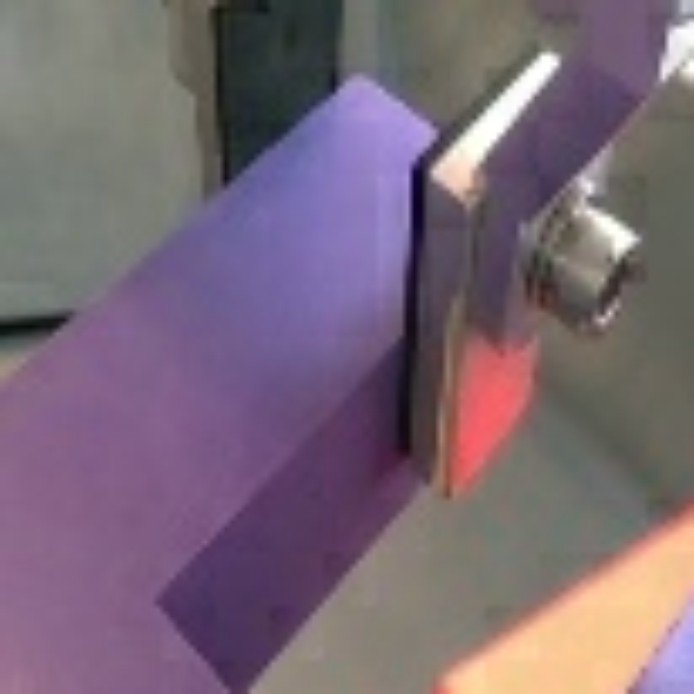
Prompt: Guess how far the surface at <111, 656> is from the lens. Give it in centimetres.
Response: ~10.0 centimetres.

Prompt: Does the surface at <650, 192> or the surface at <138, 77> sit farther from the camera?
Response: The surface at <650, 192>.

Prompt: From where the camera stands, is the surface at <650, 589> or the surface at <171, 394> closer?
Response: The surface at <171, 394>.

Prompt: What's the camera's distance to the surface at <501, 117> in centimetres?
Response: ~11.3 centimetres.

